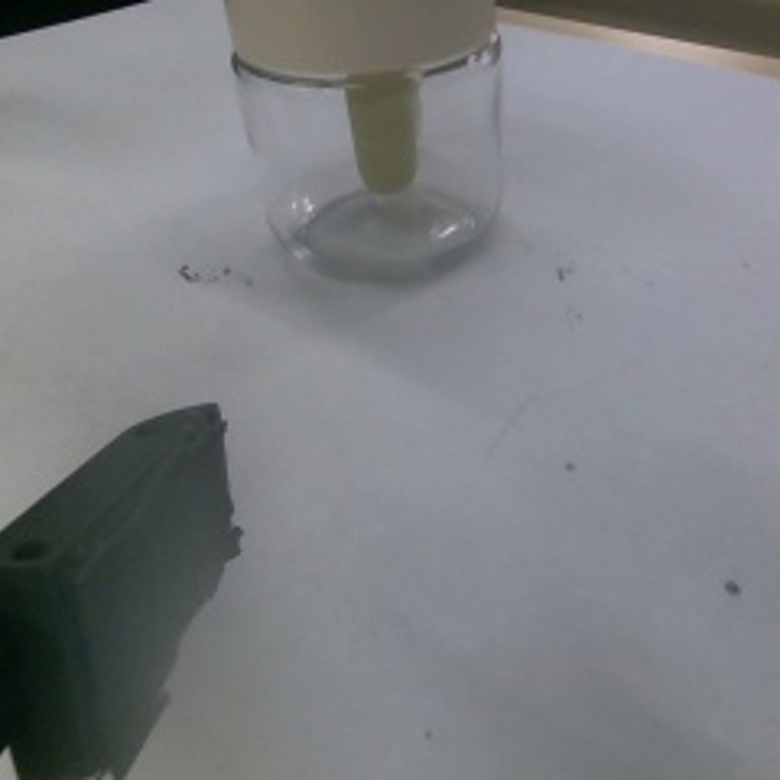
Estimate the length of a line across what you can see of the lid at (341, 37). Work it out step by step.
Actual span ≈ 7.3 cm
Endpoints: (235, 37), (489, 37)
Span in the image = 489 - 235 = 254 px
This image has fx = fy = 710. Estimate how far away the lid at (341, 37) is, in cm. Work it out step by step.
Distance from the camera = focal length × actual span / span in the image = 710 × 7.3 / 254 = 20.4 cm
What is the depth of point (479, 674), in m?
0.137
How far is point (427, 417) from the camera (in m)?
0.191
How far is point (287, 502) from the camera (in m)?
0.171
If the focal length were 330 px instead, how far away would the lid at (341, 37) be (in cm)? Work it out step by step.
Distance from the camera = focal length × actual span / span in the image = 330 × 7.3 / 254 = 9.5 cm
